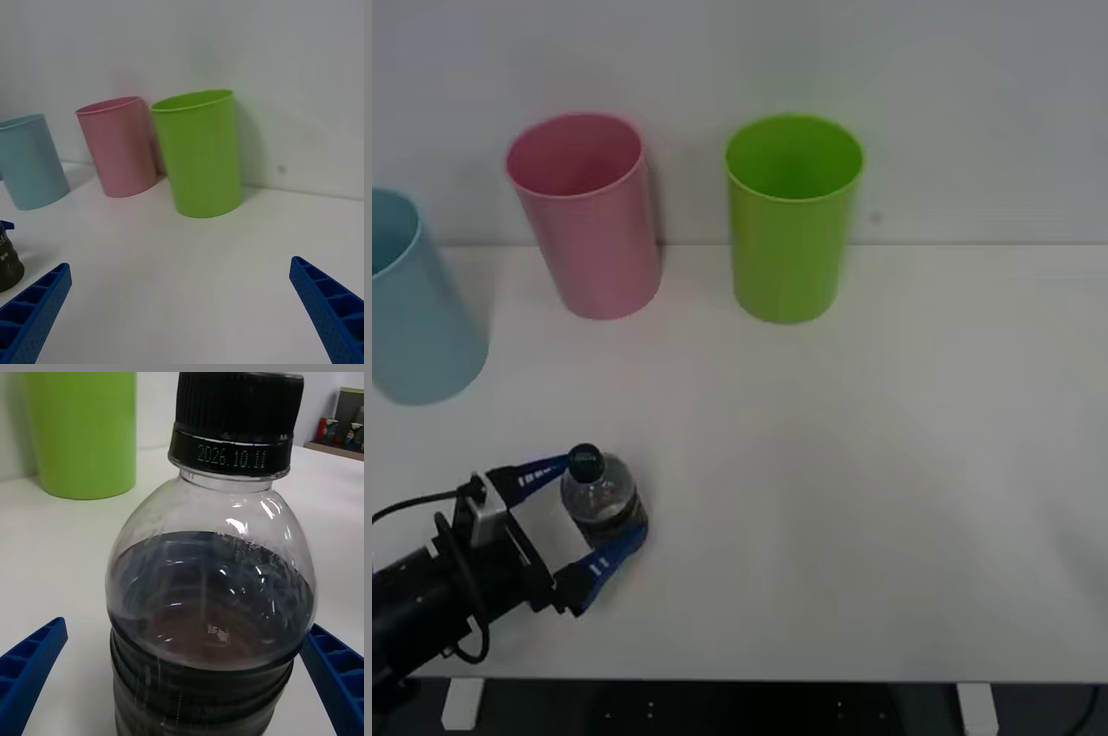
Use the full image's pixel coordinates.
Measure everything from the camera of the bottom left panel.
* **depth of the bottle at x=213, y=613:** 8.3 cm
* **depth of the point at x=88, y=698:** 19.2 cm
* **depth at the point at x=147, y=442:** 65.7 cm
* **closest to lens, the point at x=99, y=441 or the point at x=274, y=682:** the point at x=274, y=682
